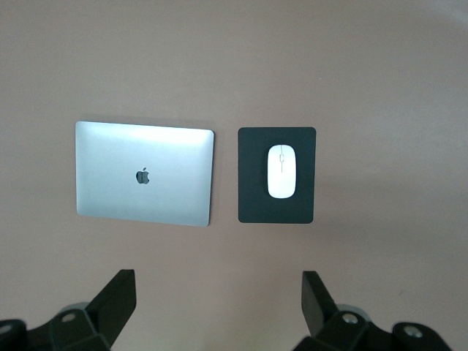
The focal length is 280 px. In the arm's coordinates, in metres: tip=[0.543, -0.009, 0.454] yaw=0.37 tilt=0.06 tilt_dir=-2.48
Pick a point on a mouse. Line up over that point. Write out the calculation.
Mouse: at (281, 171)
Where the gripper would land: (243, 185)
Gap right in the picture: about 0.081 m
Gap up in the picture: about 0.031 m
Picture right, in the arm's axes = (cos(yaw), sin(yaw)) = (cos(0.37), sin(0.37)) = (0.932, 0.362)
Picture up, in the arm's axes = (-sin(yaw), cos(yaw)) = (-0.362, 0.932)
Move = gap right * picture right + gap up * picture up = 0.081 * (0.932, 0.362) + 0.031 * (-0.362, 0.932) = (0.064, 0.058) m
New position = tip + move = (0.543, -0.009) + (0.064, 0.058) = (0.607, 0.049) m
Length of the move = sqrt(0.064^2 + 0.058^2) = 0.086 m
Lined up before the move (within 0.02 m)? 0.086 >= 0.02, so no
